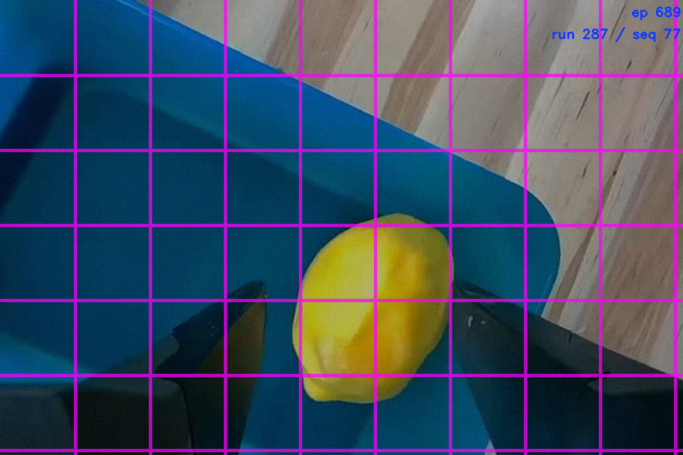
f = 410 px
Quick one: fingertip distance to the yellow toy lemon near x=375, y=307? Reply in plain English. The yellow toy lemon near x=375, y=307 is located 9mm from the end effector's fingertips.
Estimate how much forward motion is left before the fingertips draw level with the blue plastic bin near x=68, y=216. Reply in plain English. Along the gripper's pointing direction, the blue plastic bin near x=68, y=216 lies ahead of the fingertips by 54mm.
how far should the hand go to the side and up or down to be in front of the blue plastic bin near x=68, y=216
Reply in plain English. Centering the claw on the blue plastic bin near x=68, y=216 means moving it 110mm to the left and 6mm up.
